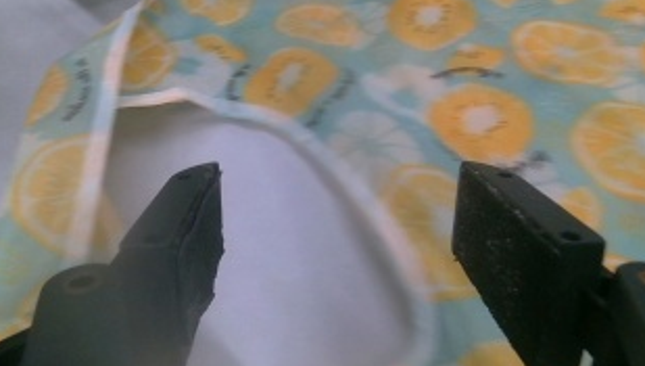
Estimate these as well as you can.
Quick one: depth of the point at (416, 218)? Give it in centimeters. Answer in JSON. Answer: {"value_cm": 15.7}
Roughly how far is the point at (514, 306) from the point at (318, 197) in the actual scene? Give it in centimeters. Answer in JSON. Answer: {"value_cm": 11.4}
Find the distance between the bag near (533, 51) and the camera. Give it in centimeters. Answer in JSON. Answer: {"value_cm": 22.2}
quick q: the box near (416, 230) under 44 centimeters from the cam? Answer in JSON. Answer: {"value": null}
